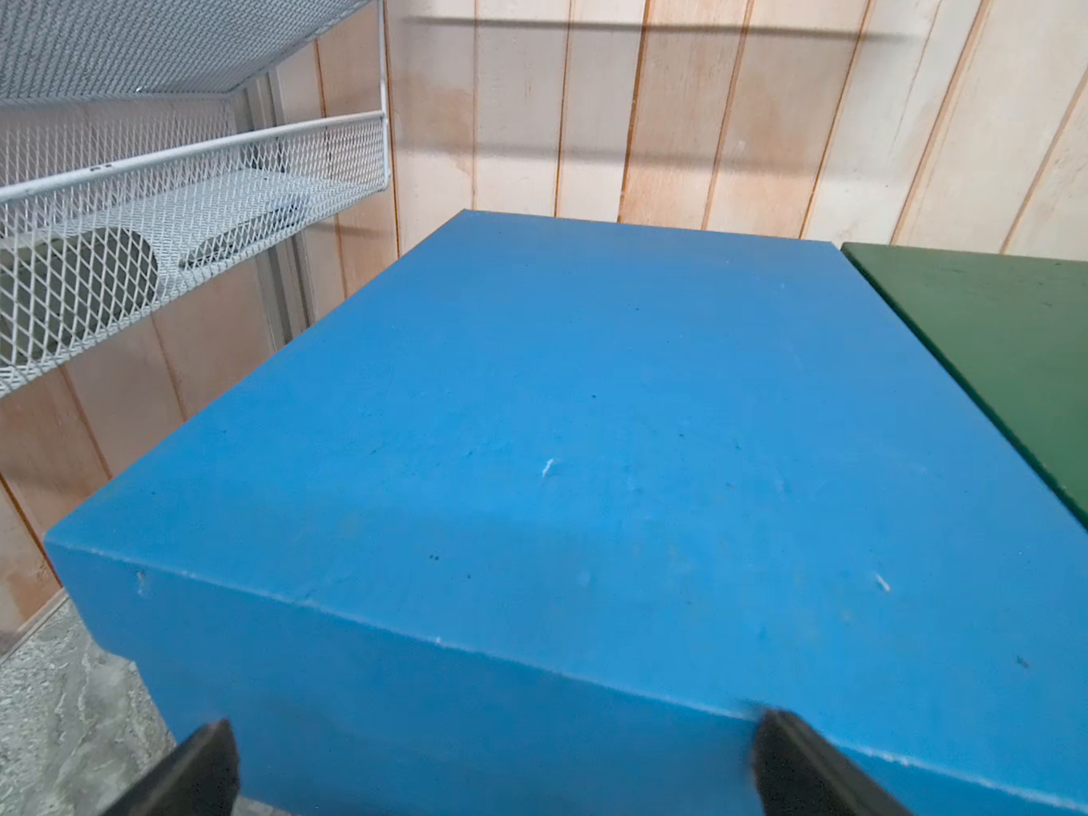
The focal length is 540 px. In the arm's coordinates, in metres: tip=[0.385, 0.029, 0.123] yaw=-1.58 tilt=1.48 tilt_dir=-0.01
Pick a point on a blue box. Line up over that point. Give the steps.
Blue box: at (610, 494)
Going straight down, the gripper lands at: (499, 737)
Offset right in the image ≈ 0.029 m
Offset up in the image ≈ 0.057 m
Image right, in the arm's axes = (cos(yaw), sin(yaw)) = (cos(-1.58), sin(-1.58)) = (-0.009, -1.000)
Image up, in the arm's axes = (-sin(yaw), cos(yaw)) = (1.000, -0.009)
Move = offset right · image right + offset up · image up = 0.029 · (-0.009, -1.000) + 0.057 · (1.000, -0.009) = (0.057, -0.030) m
Target = tip + move = (0.385, 0.029) + (0.057, -0.030) = (0.442, -0.001) m
Length of the move = √(0.057² + (-0.030)²) = 0.064 m
Lined up to begin with (within 0.02 m)? 0.064 ≥ 0.02, so no
